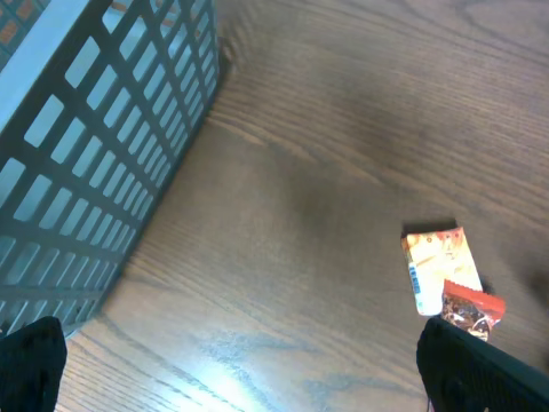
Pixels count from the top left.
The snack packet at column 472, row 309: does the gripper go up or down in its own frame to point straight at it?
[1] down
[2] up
1
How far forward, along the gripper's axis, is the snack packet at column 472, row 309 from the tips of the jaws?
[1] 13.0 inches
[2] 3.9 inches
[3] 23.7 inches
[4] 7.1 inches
4
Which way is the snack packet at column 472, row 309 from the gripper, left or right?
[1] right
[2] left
1
